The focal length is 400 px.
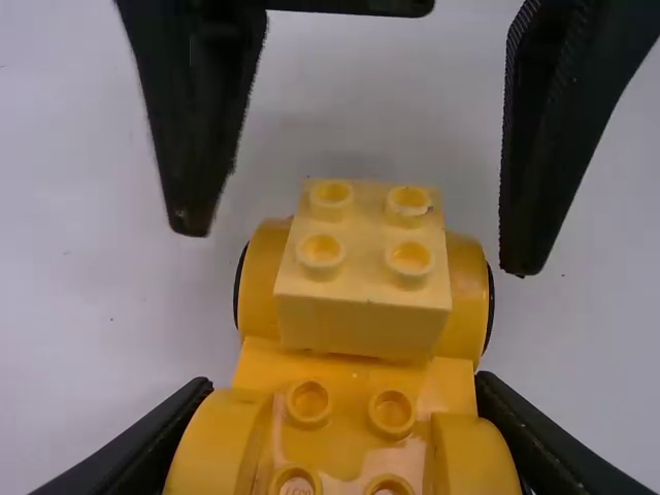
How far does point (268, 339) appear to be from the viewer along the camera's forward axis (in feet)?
0.293

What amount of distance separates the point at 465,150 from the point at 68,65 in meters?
0.210

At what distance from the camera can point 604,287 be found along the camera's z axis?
122 millimetres

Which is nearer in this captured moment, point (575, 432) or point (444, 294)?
point (444, 294)

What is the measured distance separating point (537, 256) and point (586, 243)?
0.071 meters

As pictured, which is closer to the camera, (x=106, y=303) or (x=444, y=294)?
(x=444, y=294)

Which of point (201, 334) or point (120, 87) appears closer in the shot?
point (201, 334)

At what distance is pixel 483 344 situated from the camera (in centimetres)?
8.7

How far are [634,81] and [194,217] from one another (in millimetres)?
228

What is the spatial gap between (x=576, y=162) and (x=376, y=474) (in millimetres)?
66

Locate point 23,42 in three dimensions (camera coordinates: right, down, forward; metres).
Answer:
(-0.182, -0.120, 0.230)

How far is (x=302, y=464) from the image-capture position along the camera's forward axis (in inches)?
2.89

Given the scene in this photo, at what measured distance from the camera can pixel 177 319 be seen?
11.5 cm

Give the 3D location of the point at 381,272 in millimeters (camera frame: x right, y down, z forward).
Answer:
(8, 4, 74)

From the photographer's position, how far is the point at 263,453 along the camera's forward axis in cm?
7.4

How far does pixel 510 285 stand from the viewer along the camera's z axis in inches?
4.81

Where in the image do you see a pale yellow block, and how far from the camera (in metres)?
(361, 271), 0.075 metres

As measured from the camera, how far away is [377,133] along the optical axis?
0.566ft
